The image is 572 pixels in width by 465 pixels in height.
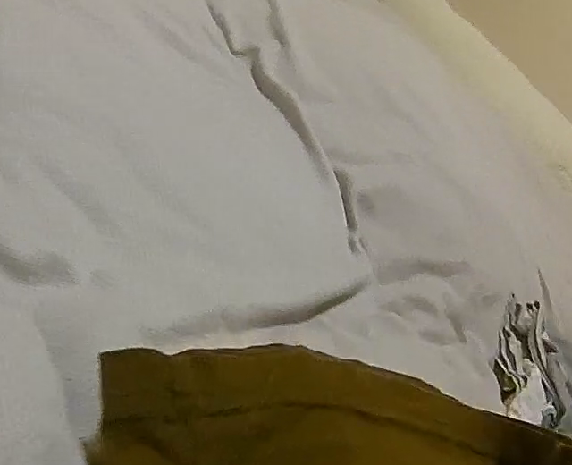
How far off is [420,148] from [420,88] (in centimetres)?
17.9

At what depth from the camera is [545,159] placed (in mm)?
1299

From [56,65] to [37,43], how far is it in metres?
0.022

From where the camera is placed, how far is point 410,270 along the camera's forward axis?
1.808 ft

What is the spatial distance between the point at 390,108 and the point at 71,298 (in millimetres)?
547

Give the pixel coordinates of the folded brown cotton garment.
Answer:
(322, 452)

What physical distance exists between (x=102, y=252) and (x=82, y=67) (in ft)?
0.561

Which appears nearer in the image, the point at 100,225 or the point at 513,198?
the point at 100,225

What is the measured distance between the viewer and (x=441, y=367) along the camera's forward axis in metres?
0.475

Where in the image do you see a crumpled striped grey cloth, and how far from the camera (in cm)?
(554,370), 53.4 cm

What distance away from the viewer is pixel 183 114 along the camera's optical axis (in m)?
0.447

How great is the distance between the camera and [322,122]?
633 millimetres

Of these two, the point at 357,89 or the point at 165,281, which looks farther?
the point at 357,89

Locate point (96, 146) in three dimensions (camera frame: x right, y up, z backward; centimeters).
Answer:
(-9.7, 4.6, -33.8)

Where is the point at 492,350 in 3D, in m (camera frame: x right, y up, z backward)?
(0.180, -0.094, -0.548)

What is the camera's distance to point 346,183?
22.61 inches

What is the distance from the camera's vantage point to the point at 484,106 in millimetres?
1222

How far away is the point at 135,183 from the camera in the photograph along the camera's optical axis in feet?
1.110
